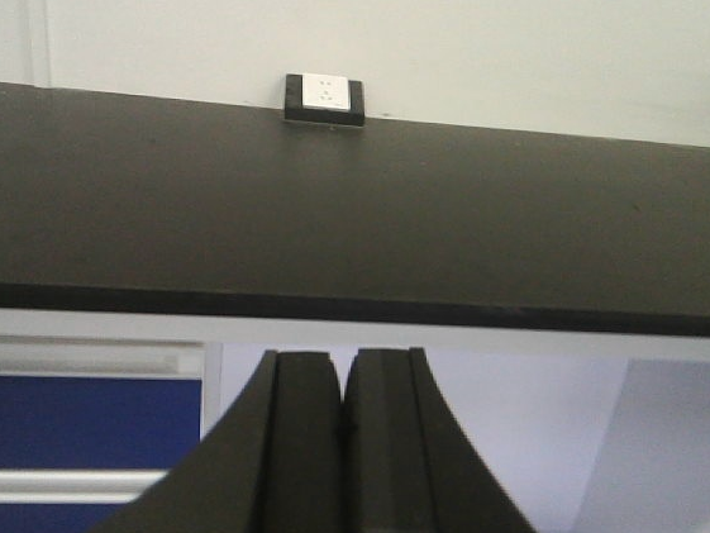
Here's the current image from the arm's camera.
Of pixel (x=220, y=86) and pixel (x=19, y=433), the more remote from the camera is pixel (x=220, y=86).
The depth of pixel (x=665, y=338) is 601 mm.
Pixel (x=592, y=456) appears at a camera distance of 1159 mm.
The distance between the lens and pixel (x=71, y=199) is 650 mm.
